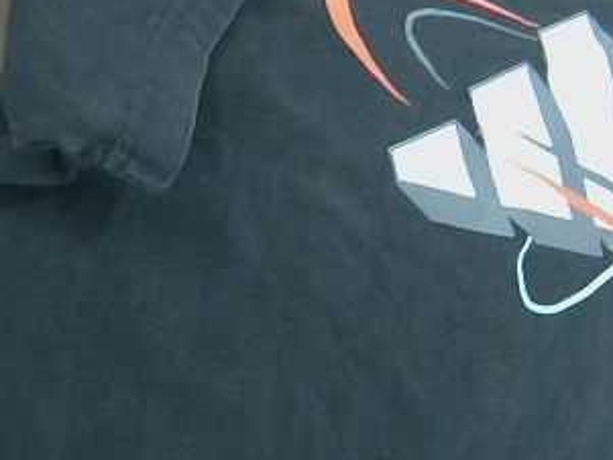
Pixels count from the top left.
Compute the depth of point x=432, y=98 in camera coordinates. 15.5 inches
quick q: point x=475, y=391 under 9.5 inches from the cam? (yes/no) no
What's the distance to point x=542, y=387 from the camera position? 15.8 inches
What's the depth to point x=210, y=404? 12.8 inches
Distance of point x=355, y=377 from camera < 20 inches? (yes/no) yes
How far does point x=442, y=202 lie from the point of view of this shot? 15.3 inches
